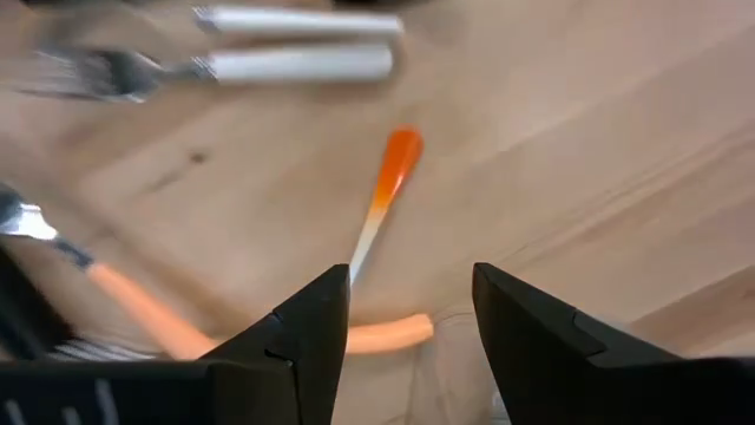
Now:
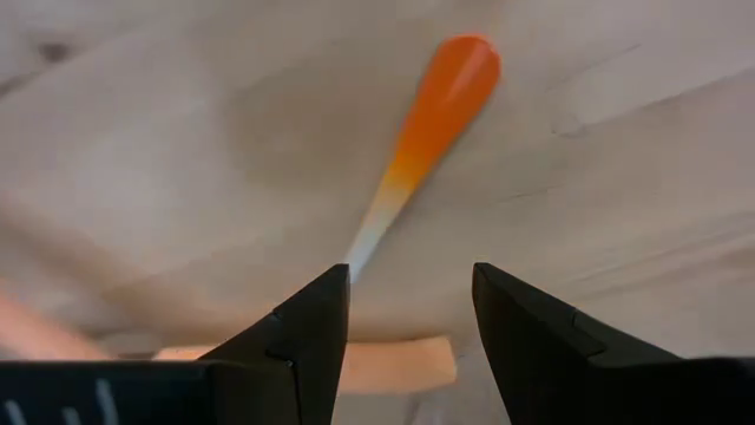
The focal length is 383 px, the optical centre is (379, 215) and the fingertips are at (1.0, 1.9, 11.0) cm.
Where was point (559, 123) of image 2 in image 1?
[468, 161]
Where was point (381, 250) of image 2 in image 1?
[372, 253]
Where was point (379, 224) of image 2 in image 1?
[370, 236]
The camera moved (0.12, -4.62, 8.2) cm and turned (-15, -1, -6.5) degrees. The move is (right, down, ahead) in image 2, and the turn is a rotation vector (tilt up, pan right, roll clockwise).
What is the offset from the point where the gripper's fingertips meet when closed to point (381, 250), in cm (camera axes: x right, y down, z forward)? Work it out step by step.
Same point in image 1: (372, 253)
Lens distortion: small
Without the rotation = (372, 253) rotated by (15, 1, 6.5) degrees = (380, 152)
Shift in y = 152 - 250 = -98 px
Pixels from centre = 152 - 215 = -63 px
Depth = (focal length * move down - pixels from centre * move ahead) / shift = (383 * (-4.62) - (-63) * 8.2) / (-98) = (-1769.46 - (-516.6)) / (-98) = -1252.86 / (-98) = 12.8 cm
Right of the camera = (x - centre x) * depth / focal length = (381 - 379) * 12.8 / 383 = 0.1 cm
Down from the camera = (y - centre y) * depth / focal length = (250 - 215) * 12.8 / 383 = 1.2 cm
From the fingertips = (right, down, depth) - fingertips = (0.1, 1.2, 12.8) - (1.0, 1.9, 11.0) = (-0.9, -0.7, 1.8) cm
Is that point where the fingertips would close? no
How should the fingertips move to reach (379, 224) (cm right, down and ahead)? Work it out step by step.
Same point in image 1: (370, 236)
Lens distortion: small
Without the rotation = (370, 236) rotated by (15, 1, 6.5) degrees = (380, 134)
Shift in y = 134 - 224 = -90 px
Pixels from centre = 134 - 215 = -81 px
Depth = (focal length * move down - pixels from centre * move ahead) / shift = (383 * (-4.62) - (-81) * 8.2) / (-90) = (-1769.46 - (-664.2)) / (-90) = -1105.26 / (-90) = 12.3 cm
Right of the camera = (x - centre x) * depth / focal length = (379 - 379) * 12.3 / 383 = 0.0 cm
Down from the camera = (y - centre y) * depth / focal length = (224 - 215) * 12.3 / 383 = 0.3 cm
From the fingertips = (right, down, depth) - fingertips = (0.0, 0.3, 12.3) - (1.0, 1.9, 11.0) = (-1.0, -1.6, 1.3) cm
Is that point where the fingertips would close? no
